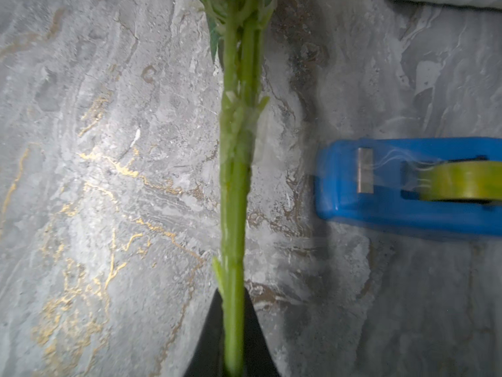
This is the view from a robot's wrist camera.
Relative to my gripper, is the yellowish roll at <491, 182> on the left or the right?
Hmm, right.
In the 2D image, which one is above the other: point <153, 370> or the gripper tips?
In the 2D image, the gripper tips are above point <153, 370>.
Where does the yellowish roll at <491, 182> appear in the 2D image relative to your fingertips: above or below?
The yellowish roll at <491, 182> appears above the fingertips in the 2D image.
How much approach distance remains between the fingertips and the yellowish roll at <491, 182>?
39 millimeters in the pointing direction.
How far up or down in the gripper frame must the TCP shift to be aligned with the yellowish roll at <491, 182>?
You'd move 34 millimeters up.
